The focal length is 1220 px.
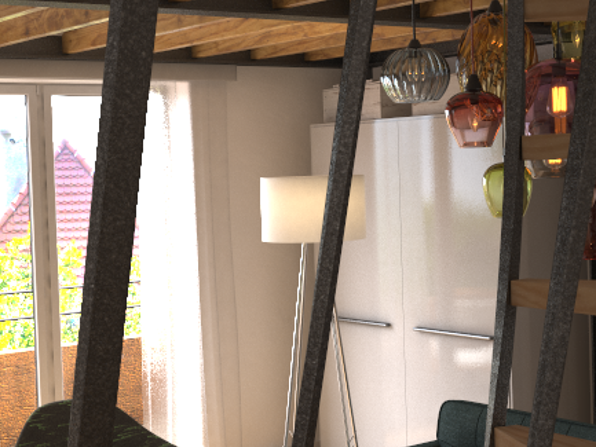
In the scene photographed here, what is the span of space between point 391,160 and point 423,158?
0.24 metres

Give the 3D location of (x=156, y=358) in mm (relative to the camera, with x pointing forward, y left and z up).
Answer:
(6652, 776, -737)

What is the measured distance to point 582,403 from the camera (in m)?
6.24

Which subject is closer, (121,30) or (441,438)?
(121,30)

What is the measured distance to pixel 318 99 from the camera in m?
7.37

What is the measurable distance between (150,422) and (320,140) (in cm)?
185

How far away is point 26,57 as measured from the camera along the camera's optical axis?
19.7ft

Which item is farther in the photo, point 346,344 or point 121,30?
point 346,344

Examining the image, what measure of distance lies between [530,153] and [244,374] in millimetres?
5264

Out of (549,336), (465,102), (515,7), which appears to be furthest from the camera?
(465,102)

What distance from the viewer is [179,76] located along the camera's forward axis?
6.66 m

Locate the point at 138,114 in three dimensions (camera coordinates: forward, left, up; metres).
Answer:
(1.04, 0.14, 0.09)

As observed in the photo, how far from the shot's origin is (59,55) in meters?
6.19

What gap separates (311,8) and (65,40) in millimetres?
1790

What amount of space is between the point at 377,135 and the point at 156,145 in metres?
1.20

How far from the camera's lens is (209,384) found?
688cm

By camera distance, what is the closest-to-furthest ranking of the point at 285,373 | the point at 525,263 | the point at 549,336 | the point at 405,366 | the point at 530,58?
1. the point at 549,336
2. the point at 530,58
3. the point at 525,263
4. the point at 405,366
5. the point at 285,373

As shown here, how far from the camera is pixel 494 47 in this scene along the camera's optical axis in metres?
3.26

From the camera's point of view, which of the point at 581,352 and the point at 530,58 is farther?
the point at 581,352

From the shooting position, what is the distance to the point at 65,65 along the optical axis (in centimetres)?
624

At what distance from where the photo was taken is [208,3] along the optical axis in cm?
458

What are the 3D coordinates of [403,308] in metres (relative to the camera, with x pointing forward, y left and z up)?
(6.50, -0.56, -0.45)

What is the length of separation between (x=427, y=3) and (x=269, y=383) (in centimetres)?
282
